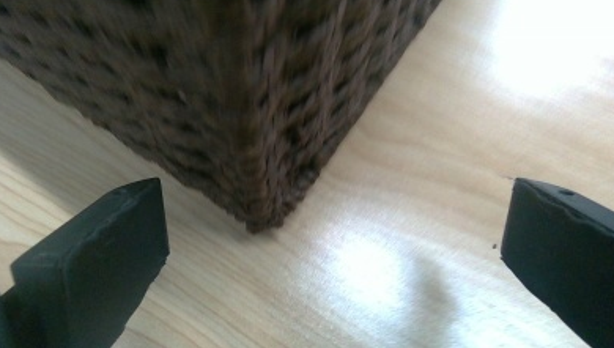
Using depth, how far is pixel 156,37 from pixel 318,139? Reply in plain English. A string stretched from pixel 156,37 to pixel 318,139 would measure 6cm.
How far from the camera would you say pixel 318,70 is? Reply in plain English. Relative to the camera, pixel 318,70 sits at a depth of 8cm.
Check the photo: how much farther is pixel 602,167 than pixel 611,339? Reply in plain English. The camera's distance to pixel 602,167 is greater than its distance to pixel 611,339 by 8cm.
